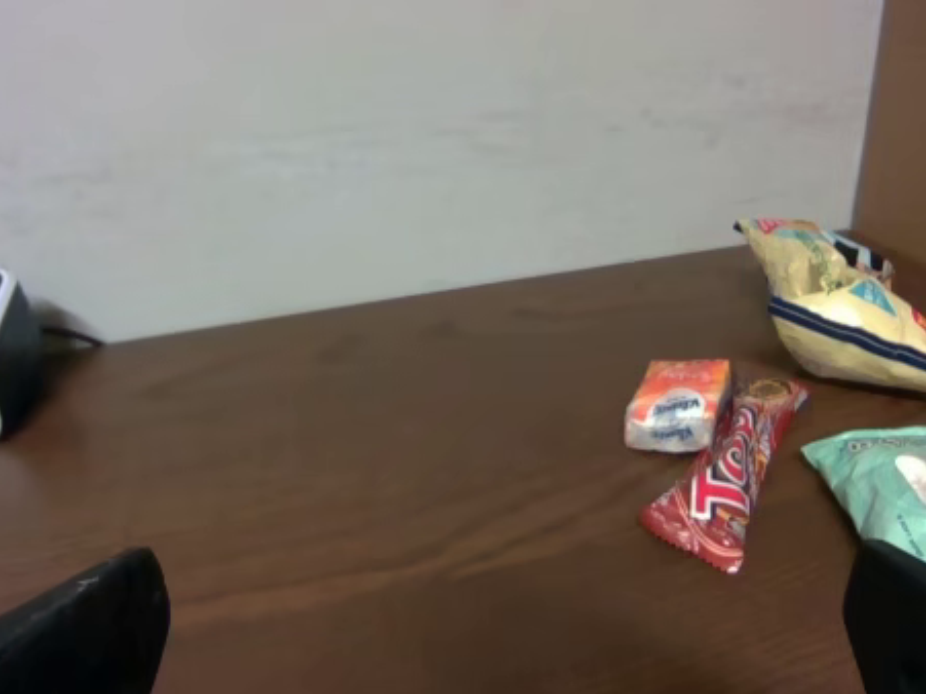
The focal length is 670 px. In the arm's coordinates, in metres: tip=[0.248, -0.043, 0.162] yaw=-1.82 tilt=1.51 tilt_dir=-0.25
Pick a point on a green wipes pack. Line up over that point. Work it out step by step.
Green wipes pack: at (924, 499)
Going straight down, the gripper lands: below the image
Gap right in the image ~ 0.184 m
Gap up in the image ~ 0.174 m
Image right, in the arm's axes = (cos(yaw), sin(yaw)) = (cos(-1.82), sin(-1.82)) = (-0.247, -0.969)
Image up, in the arm's axes = (-sin(yaw), cos(yaw)) = (0.969, -0.247)
Move = gap right * image right + gap up * image up = 0.184 * (-0.247, -0.969) + 0.174 * (0.969, -0.247) = (0.123, -0.221) m
New position = tip + move = (0.248, -0.043) + (0.123, -0.221) = (0.371, -0.264) m
Distance to move = sqrt(0.123**2 + (-0.221)**2) = 0.253 m
Lined up to begin with (within 0.02 m)? 0.253 >= 0.02, so no
